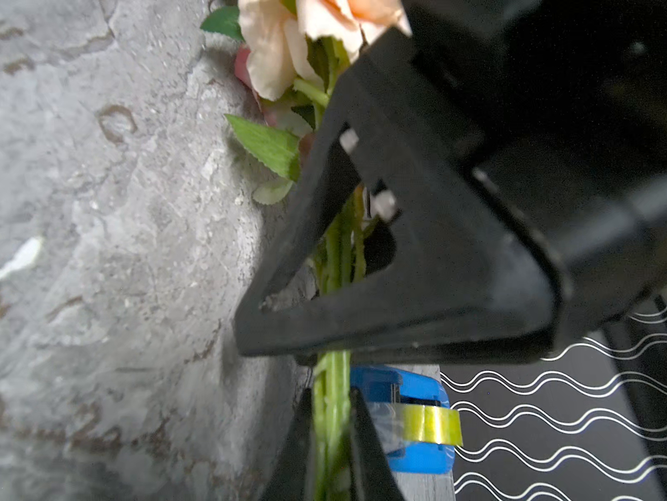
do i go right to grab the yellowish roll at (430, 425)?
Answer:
Yes.
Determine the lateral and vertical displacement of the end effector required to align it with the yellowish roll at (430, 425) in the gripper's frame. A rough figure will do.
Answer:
Shift 6 centimetres to the right and 8 centimetres down.
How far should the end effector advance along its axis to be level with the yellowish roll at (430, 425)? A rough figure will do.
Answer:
The yellowish roll at (430, 425) is 5 centimetres ahead.
